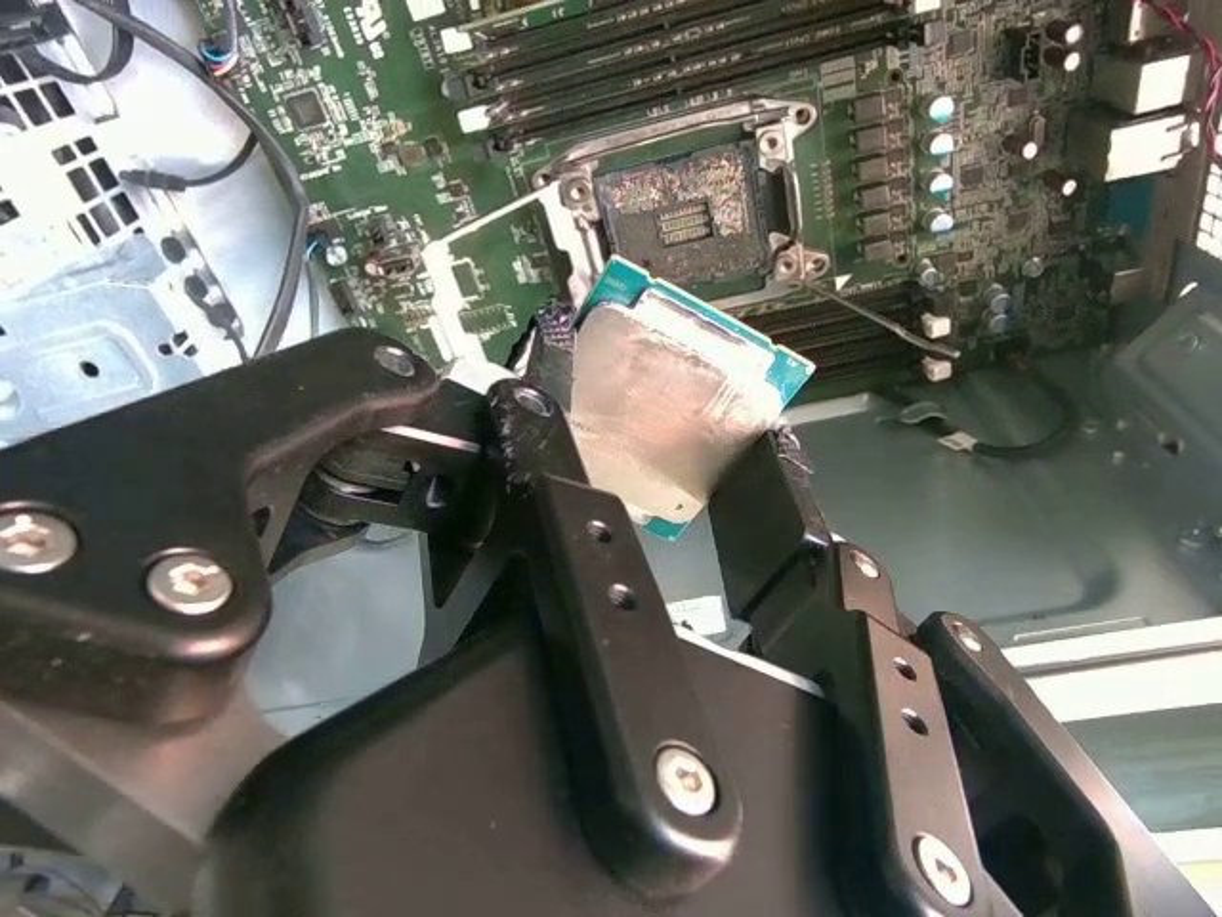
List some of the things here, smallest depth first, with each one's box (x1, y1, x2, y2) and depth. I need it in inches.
black cable: [21, 0, 134, 86]; 9.6 in
black memory slot: [485, 0, 882, 101]; 9.9 in
black memory slot: [489, 13, 897, 149]; 10.0 in
green computer motherboard: [229, 0, 1127, 388]; 10.8 in
black cable: [118, 134, 258, 193]; 11.2 in
black cable: [880, 367, 1079, 462]; 12.0 in

